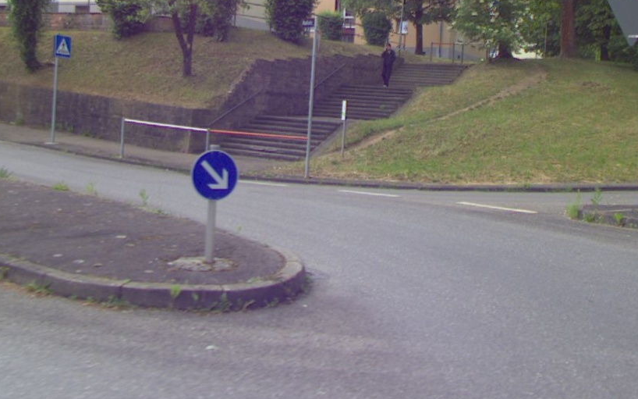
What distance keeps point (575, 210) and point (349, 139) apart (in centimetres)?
1053

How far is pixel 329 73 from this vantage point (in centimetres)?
2880

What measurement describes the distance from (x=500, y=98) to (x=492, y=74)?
4.67m

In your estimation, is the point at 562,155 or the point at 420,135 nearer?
the point at 562,155

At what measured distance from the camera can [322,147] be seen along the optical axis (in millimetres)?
21862

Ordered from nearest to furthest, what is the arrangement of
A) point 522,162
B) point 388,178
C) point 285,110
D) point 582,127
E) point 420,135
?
1. point 388,178
2. point 522,162
3. point 420,135
4. point 582,127
5. point 285,110

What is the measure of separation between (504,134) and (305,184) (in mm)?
8298

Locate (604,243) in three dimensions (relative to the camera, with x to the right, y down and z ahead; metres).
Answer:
(3.30, 0.46, 9.39)

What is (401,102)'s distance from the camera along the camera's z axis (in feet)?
90.0

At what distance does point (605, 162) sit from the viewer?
20428 mm

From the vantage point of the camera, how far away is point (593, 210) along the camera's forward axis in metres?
11.8

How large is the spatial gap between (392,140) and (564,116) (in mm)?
6243

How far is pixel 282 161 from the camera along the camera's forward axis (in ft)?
67.7

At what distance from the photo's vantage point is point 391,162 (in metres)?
20.0

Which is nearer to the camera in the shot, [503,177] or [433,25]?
[503,177]

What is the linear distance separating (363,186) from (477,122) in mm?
7765

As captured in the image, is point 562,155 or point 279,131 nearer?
point 562,155

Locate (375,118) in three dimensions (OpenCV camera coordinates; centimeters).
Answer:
(181, -242, 2399)

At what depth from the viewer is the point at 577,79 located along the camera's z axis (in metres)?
29.9

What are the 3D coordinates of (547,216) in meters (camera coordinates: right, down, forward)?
(3.33, 0.21, 11.70)

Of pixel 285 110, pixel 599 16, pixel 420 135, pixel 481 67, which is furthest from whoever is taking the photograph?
pixel 599 16

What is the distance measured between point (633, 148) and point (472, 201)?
34.3 ft

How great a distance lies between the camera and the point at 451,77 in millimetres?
32548
